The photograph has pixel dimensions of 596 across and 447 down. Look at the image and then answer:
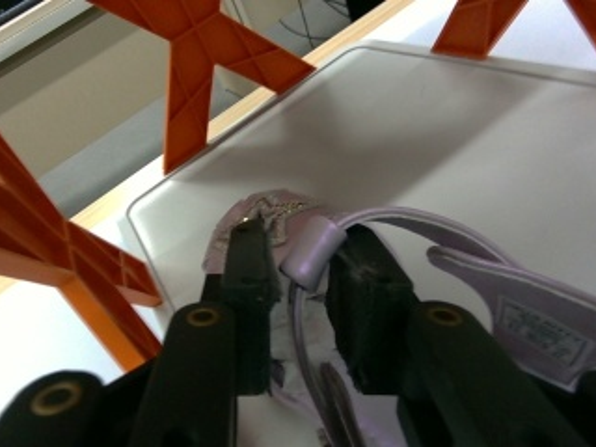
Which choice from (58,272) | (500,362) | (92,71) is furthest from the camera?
(92,71)

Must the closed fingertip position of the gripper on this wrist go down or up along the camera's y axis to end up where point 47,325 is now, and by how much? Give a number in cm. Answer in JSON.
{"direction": "down", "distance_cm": 5.6}

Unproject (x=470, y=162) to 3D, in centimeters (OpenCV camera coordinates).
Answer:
(8.2, -2.9, 20.1)

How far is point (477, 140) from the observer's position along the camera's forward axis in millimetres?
210

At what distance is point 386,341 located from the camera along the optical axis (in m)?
0.077

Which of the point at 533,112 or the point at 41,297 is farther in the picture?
the point at 41,297

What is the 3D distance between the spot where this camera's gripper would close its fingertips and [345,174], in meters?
0.122

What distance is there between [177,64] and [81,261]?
185 millimetres

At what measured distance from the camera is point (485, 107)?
0.225 m

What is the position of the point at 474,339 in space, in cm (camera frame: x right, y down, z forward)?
(2.7, 1.8, 6.4)

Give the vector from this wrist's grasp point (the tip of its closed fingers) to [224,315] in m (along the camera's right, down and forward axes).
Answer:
(-0.013, 0.008, -0.044)

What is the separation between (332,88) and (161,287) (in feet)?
0.616

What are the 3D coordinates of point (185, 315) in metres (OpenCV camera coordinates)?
(-0.020, 0.016, 0.069)

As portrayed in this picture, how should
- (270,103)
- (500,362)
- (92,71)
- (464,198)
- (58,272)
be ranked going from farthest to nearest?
(92,71), (270,103), (464,198), (58,272), (500,362)

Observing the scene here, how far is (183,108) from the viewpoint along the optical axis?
0.924 feet

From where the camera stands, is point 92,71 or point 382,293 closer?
point 382,293

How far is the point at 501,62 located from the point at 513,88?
0.027m

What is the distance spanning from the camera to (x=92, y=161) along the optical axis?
135.2 cm

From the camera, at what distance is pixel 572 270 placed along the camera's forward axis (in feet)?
0.485

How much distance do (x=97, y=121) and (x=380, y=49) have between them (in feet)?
4.482

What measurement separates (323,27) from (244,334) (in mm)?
1914

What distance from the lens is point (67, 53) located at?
125.6 centimetres

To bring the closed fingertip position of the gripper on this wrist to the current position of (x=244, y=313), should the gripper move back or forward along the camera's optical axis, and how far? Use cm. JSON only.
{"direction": "back", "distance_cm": 4.0}

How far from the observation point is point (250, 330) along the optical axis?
0.074m

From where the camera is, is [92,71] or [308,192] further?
[92,71]

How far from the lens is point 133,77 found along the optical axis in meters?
1.388

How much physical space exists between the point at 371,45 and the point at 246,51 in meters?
0.101
